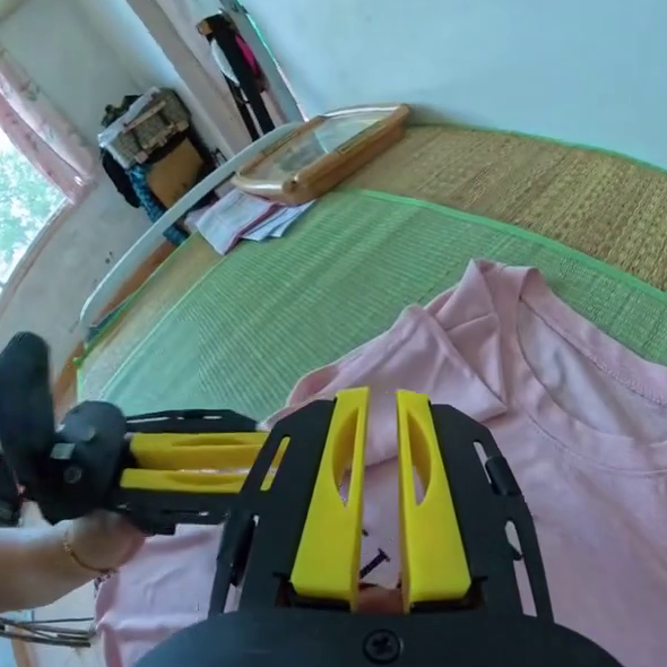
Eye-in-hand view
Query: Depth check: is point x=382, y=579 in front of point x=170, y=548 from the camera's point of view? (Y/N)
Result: Y.
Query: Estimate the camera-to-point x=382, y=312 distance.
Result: Approximately 0.384 m.
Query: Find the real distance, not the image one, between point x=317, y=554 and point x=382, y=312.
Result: Approximately 0.340 m.
